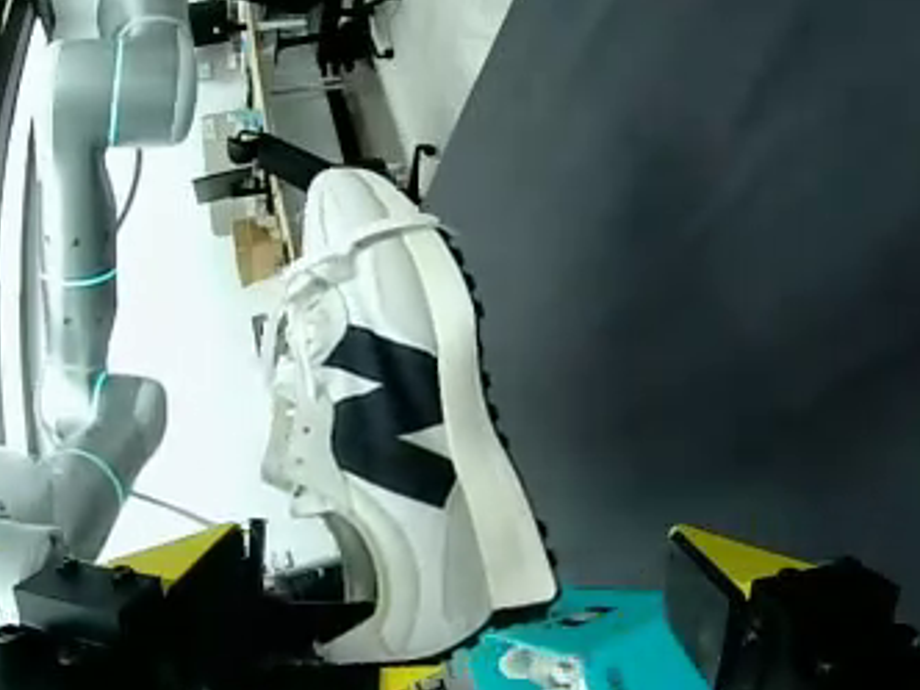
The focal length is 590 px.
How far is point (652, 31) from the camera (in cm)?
44.6
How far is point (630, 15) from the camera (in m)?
0.465
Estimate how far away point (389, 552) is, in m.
0.262
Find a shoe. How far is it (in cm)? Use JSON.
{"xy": [386, 447], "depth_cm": 27.7}
